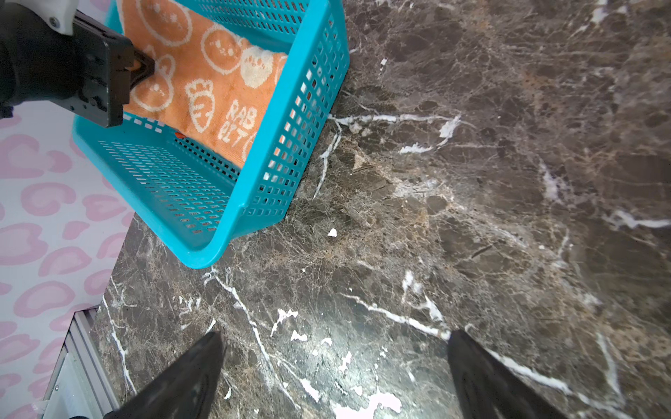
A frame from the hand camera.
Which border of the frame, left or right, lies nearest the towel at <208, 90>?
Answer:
Left.
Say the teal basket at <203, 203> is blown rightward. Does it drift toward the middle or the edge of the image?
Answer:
The middle.
